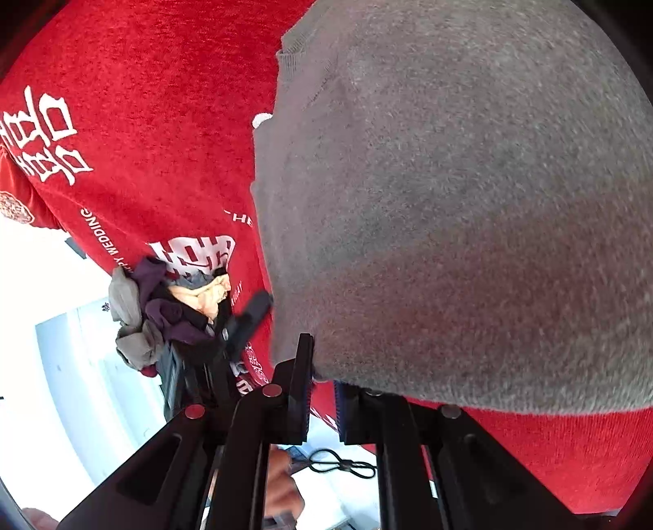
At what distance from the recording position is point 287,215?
194 mm

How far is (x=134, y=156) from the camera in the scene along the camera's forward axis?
0.276 meters

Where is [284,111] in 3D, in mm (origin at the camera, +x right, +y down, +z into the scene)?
(-31, -148, 182)

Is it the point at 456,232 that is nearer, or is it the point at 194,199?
the point at 456,232

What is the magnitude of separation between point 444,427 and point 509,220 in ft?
0.231

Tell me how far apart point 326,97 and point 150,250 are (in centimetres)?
74.7

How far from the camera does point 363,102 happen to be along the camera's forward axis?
9.7 centimetres

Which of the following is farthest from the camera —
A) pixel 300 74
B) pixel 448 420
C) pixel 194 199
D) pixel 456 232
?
pixel 194 199

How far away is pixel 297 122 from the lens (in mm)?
160

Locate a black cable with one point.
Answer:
[343, 465]

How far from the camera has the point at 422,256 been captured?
0.098 meters

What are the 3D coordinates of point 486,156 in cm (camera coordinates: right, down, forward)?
(5.6, -4.2, 6.3)

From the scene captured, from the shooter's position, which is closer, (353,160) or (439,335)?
(439,335)

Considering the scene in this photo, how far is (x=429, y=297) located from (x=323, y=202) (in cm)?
8.7

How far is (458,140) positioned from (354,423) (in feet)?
0.352

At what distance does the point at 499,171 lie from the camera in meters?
0.062

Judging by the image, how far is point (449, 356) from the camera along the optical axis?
72mm

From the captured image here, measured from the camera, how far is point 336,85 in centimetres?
11.1
